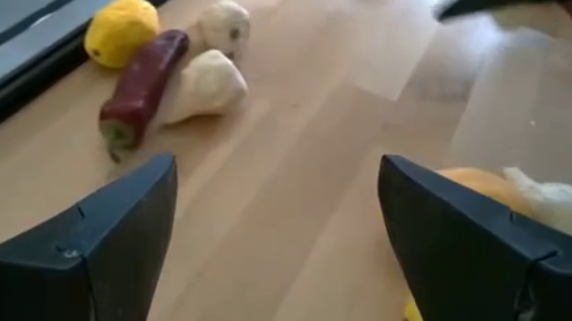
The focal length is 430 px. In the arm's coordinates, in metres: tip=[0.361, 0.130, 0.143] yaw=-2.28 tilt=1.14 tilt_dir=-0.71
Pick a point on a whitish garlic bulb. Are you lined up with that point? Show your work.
Whitish garlic bulb: pixel (211, 92)
Where the gripper would land if lowered straight down: below the picture
Error right in the picture: about -0.029 m
Error up in the picture: about 0.155 m
Picture right, in the arm's axes = (cos(yaw), sin(yaw)) = (cos(-2.28), sin(-2.28)) = (-0.651, -0.759)
Picture up, in the arm's axes = (-sin(yaw), cos(yaw)) = (0.759, -0.651)
Move = error right * picture right + error up * picture up = -0.029 * (-0.651, -0.759) + 0.155 * (0.759, -0.651) = (0.137, -0.079) m
Goal = tip + move = (0.361, 0.130) + (0.137, -0.079) = (0.498, 0.051) m
Distance to move = sqrt(0.137^2 + (-0.079)^2) = 0.158 m
Lined up (within 0.02 m)? 0.158 >= 0.02, so no
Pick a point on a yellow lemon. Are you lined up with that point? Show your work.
Yellow lemon: pixel (123, 29)
Where the gripper would land if lowered straight down: below the picture
Error right in the picture: about -0.101 m
Error up in the picture: about 0.215 m
Picture right, in the arm's axes = (cos(yaw), sin(yaw)) = (cos(-2.28), sin(-2.28)) = (-0.651, -0.759)
Picture up, in the arm's axes = (-sin(yaw), cos(yaw)) = (0.759, -0.651)
Move = error right * picture right + error up * picture up = -0.101 * (-0.651, -0.759) + 0.215 * (0.759, -0.651) = (0.229, -0.063) m
Goal = tip + move = (0.361, 0.130) + (0.229, -0.063) = (0.590, 0.067) m
Distance to move = sqrt(0.229^2 + (-0.063)^2) = 0.238 m
Lined up (within 0.02 m)? 0.238 >= 0.02, so no
